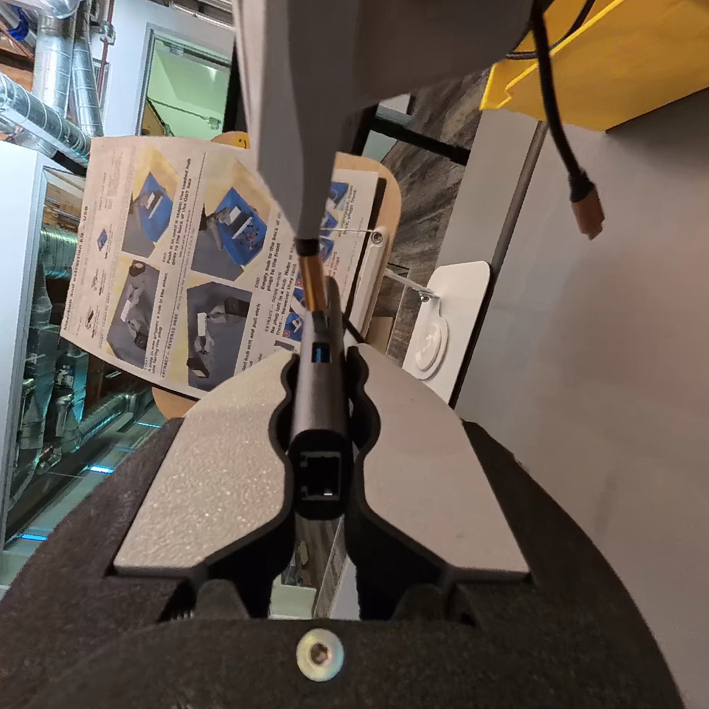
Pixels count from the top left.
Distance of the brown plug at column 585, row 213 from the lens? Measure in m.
0.166 m.
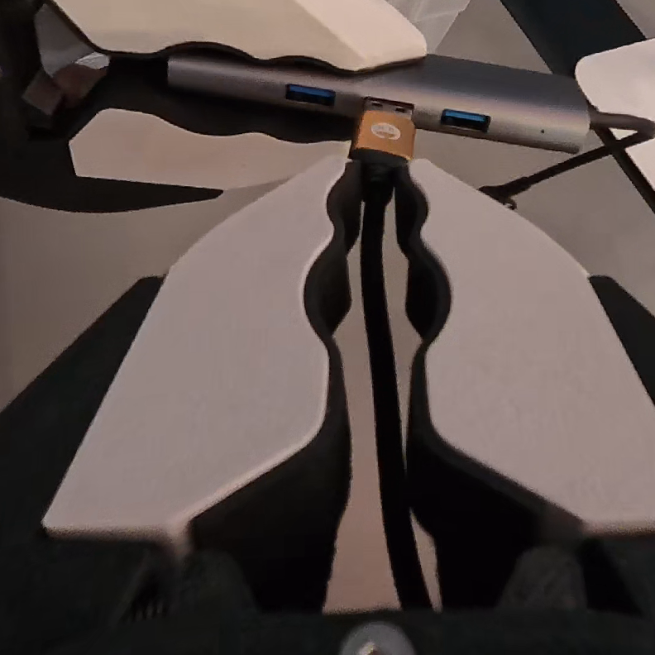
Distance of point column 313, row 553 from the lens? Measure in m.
0.337 m.
